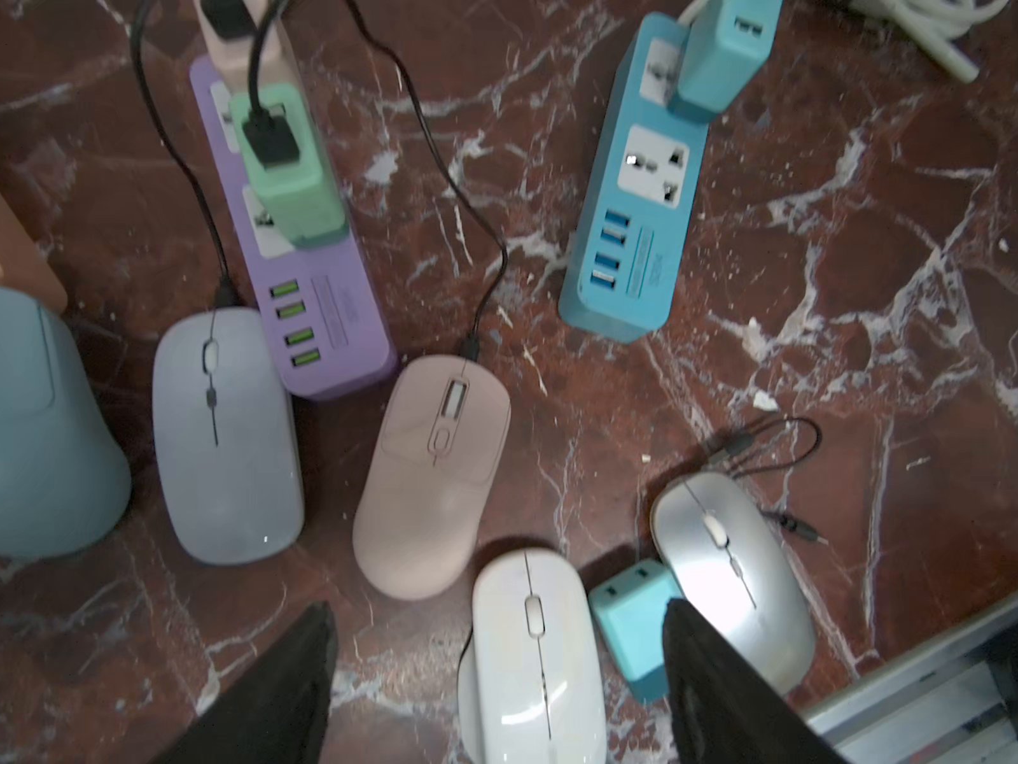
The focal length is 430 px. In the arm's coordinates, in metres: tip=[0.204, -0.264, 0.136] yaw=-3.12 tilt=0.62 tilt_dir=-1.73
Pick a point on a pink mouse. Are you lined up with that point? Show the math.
Pink mouse: at (448, 407)
Where the gripper would land if lowered straight down: (471, 534)
Offset right in the image: about -0.010 m
Offset up in the image: about 0.053 m
Image right, in the arm's axes = (cos(yaw), sin(yaw)) = (cos(-3.12), sin(-3.12)) = (-1.000, -0.022)
Image up, in the arm's axes = (-sin(yaw), cos(yaw)) = (0.022, -1.000)
Move = offset right * image right + offset up * image up = -0.010 * (-1.000, -0.022) + 0.053 * (0.022, -1.000) = (0.011, -0.053) m
Target = tip + move = (0.204, -0.264) + (0.011, -0.053) = (0.215, -0.317) m
Length of the move = sqrt(0.011^2 + (-0.053)^2) = 0.054 m
Lined up (within 0.02 m)? 0.054 >= 0.02, so no
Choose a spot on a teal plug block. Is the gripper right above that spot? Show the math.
Teal plug block: at (296, 189)
Where the gripper would land if lowered straight down: (471, 534)
Offset right in the image: about -0.065 m
Offset up in the image: about 0.122 m
Image right, in the arm's axes = (cos(yaw), sin(yaw)) = (cos(-3.12), sin(-3.12)) = (-1.000, -0.022)
Image up, in the arm's axes = (-sin(yaw), cos(yaw)) = (0.022, -1.000)
Move = offset right * image right + offset up * image up = -0.065 * (-1.000, -0.022) + 0.122 * (0.022, -1.000) = (0.068, -0.121) m
Target = tip + move = (0.204, -0.264) + (0.068, -0.121) = (0.272, -0.385) m
Length of the move = sqrt(0.068^2 + (-0.121)^2) = 0.139 m
Lined up (within 0.02 m)? 0.139 >= 0.02, so no
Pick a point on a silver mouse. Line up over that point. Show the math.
Silver mouse: at (716, 545)
Where the gripper would land if lowered straight down: (471, 534)
Offset right in the image: about 0.122 m
Offset up in the image: about -0.010 m
Image right, in the arm's axes = (cos(yaw), sin(yaw)) = (cos(-3.12), sin(-3.12)) = (-1.000, -0.022)
Image up, in the arm's axes = (-sin(yaw), cos(yaw)) = (0.022, -1.000)
Move = offset right * image right + offset up * image up = 0.122 * (-1.000, -0.022) + (-0.010) * (0.022, -1.000) = (-0.122, 0.007) m
Target = tip + move = (0.204, -0.264) + (-0.122, 0.007) = (0.082, -0.257) m
Length of the move = sqrt((-0.122)^2 + 0.007^2) = 0.122 m
Lined up before the move (within 0.02 m)? 0.122 >= 0.02, so no
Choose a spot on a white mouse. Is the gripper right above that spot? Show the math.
White mouse: at (224, 417)
Where the gripper would land if lowered straight down: (471, 534)
Offset right in the image: about -0.109 m
Offset up in the image: about 0.049 m
Image right, in the arm's axes = (cos(yaw), sin(yaw)) = (cos(-3.12), sin(-3.12)) = (-1.000, -0.022)
Image up, in the arm's axes = (-sin(yaw), cos(yaw)) = (0.022, -1.000)
Move = offset right * image right + offset up * image up = -0.109 * (-1.000, -0.022) + 0.049 * (0.022, -1.000) = (0.110, -0.047) m
Target = tip + move = (0.204, -0.264) + (0.110, -0.047) = (0.314, -0.311) m
Length of the move = sqrt(0.110^2 + (-0.047)^2) = 0.120 m
Lined up (within 0.02 m)? 0.120 >= 0.02, so no
